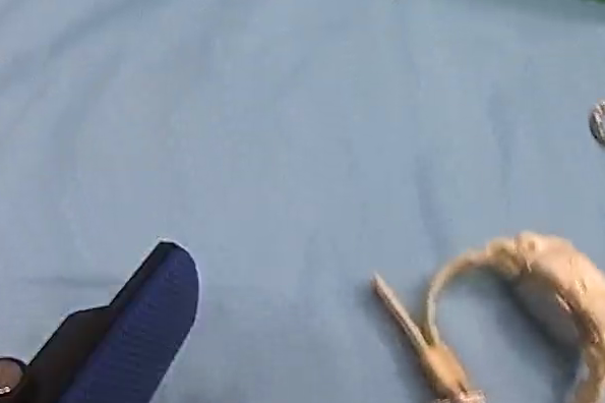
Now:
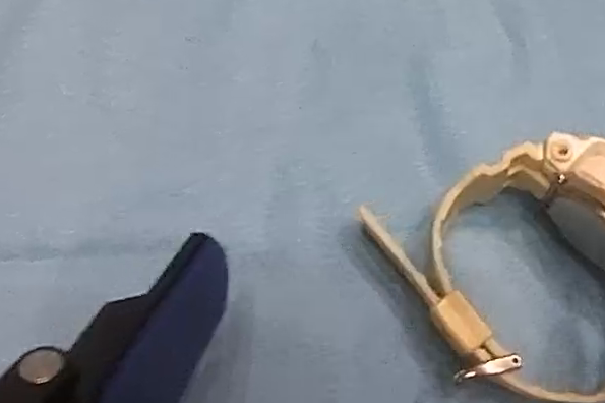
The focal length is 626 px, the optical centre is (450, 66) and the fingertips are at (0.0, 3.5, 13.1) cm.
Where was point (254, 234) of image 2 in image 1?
[289, 288]
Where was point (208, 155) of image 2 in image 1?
[253, 222]
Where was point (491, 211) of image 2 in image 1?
[472, 286]
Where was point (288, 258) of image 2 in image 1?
[312, 309]
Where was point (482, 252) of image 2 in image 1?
[463, 316]
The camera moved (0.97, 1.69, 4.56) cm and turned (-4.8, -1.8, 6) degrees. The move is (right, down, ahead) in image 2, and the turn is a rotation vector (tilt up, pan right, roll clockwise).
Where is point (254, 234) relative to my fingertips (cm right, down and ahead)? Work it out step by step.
Match in image 1: (289, 288)
Lens distortion: significant, but it mostly cancels in the depth
With the camera's turn undone = (289, 288) rotated by (4.8, 1.8, -6) degrees = (334, 243)
Disparity in x = 334 - 254 = 80 px
Pixels from centre = 334 - 450 = -116 px
Depth = (focal length * move right - pixels from centre * move ahead) / disparity = (626 * 0.97 - (-116) * 4.56) / 80 = (607.22 - (-528.96)) / 80 = 1136.18 / 80 = 14.2 cm
Right of the camera ~ -4.7 cm
Down from the camera ~ 4.0 cm
Offset = (right, down, depth) - fingertips = (-4.7, 4.0, 14.2) - (0.0, 3.5, 13.1) = (-4.7, 0.5, 1.1) cm
Between the fingers? maybe
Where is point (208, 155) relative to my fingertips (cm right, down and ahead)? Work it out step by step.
Match in image 1: (253, 222)
Lens distortion: significant, but it mostly cancels in the depth
With the camera's turn undone = (253, 222) rotated by (4.8, 1.8, -6) degrees = (292, 184)
Disparity in x = 292 - 208 = 84 px
Pixels from centre = 292 - 450 = -158 px
Depth = (focal length * move right - pixels from centre * move ahead) / disparity = (626 * 0.97 - (-158) * 4.56) / 84 = (607.22 - (-720.48)) / 84 = 1327.7 / 84 = 15.8 cm
Right of the camera ~ -6.5 cm
Down from the camera ~ 2.4 cm
Offset = (right, down, depth) - fingertips = (-6.5, 2.4, 15.8) - (0.0, 3.5, 13.1) = (-6.5, -1.1, 2.7) cm
Between the fingers? no
